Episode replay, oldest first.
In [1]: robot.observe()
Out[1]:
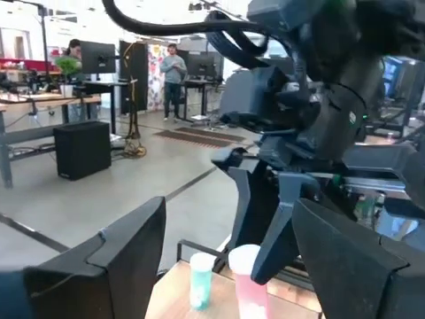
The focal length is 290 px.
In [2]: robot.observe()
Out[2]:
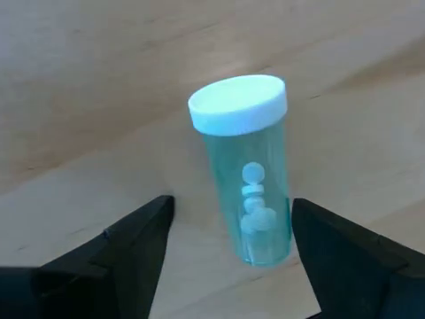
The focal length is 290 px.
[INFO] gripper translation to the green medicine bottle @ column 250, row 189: 3 mm to the right; 17 mm up; 17 mm back
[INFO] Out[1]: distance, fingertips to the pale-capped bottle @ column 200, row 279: 250 mm
